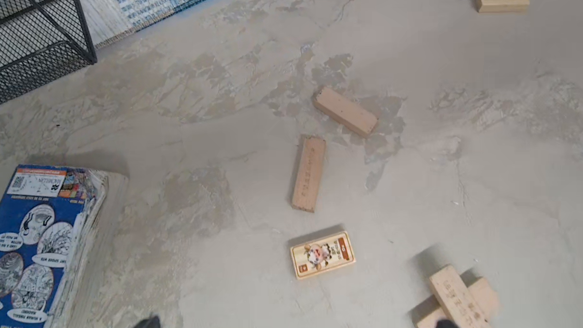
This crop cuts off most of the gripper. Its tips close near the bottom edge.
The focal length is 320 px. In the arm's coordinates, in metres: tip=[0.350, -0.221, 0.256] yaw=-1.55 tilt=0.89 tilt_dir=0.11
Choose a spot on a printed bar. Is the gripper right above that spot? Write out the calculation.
Printed bar: at (322, 255)
Going straight down, the gripper lands at: (320, 284)
Gap right in the picture ≈ 0.005 m
Gap up in the picture ≈ 0.025 m
Picture right, in the arm's axes = (cos(yaw), sin(yaw)) = (cos(-1.55), sin(-1.55)) = (0.021, -1.000)
Picture up, in the arm's axes = (-sin(yaw), cos(yaw)) = (1.000, 0.021)
Move = gap right * picture right + gap up * picture up = 0.005 * (0.021, -1.000) + 0.025 * (1.000, 0.021) = (0.025, -0.004) m
Target = tip + move = (0.350, -0.221) + (0.025, -0.004) = (0.375, -0.225) m
Distance to move = sqrt(0.025^2 + (-0.004)^2) = 0.025 m
Lined up (within 0.02 m)? 0.025 >= 0.02, so no
